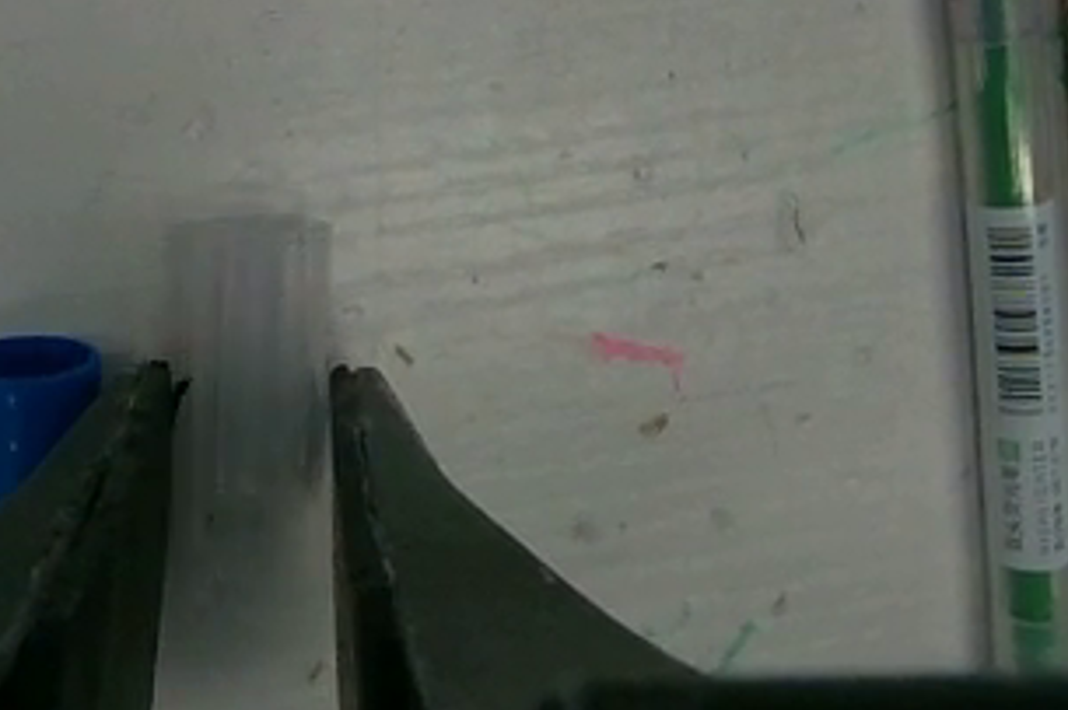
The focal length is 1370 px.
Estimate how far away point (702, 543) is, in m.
0.169
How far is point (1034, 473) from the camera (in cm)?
16.6
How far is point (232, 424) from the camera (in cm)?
15.4
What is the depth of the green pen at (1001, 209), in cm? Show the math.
True size: about 1.0 cm
Endpoints: (967, 212), (1061, 205)
Size in the image = sqrt((1061 - 967)^2 + (212 - 205)^2) = 94 px
Distance from the camera = focal length * true size / size in the image = 1370 * 1.0 / 94 = 14.6 cm
